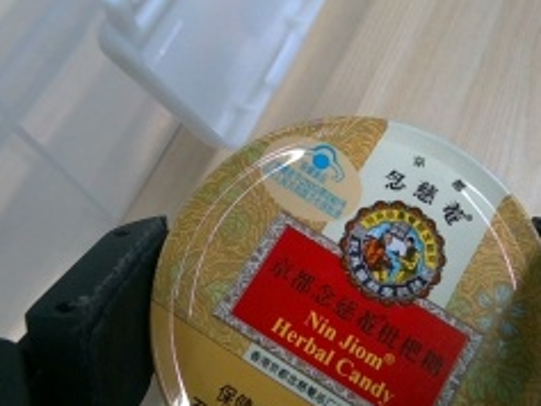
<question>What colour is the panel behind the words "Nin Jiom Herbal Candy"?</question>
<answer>Red</answer>
<question>Which has the larger depth value, the round candy tin at (357,309) or the point at (213,30)? Answer in JSON.</question>
<answer>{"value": "point at (213,30)"}</answer>
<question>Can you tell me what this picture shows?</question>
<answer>A round tin of Nin Jiom Herbal Candy is held between dark gripper fingers, with a white plastic object and a pale wood-grain surface behind it.</answer>
<question>Distance of the surface at (295,347) from the lens, in centimetres? Answer in JSON.</question>
<answer>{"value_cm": 7.7}</answer>
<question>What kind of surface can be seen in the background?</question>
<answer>A light wood-grain surface</answer>
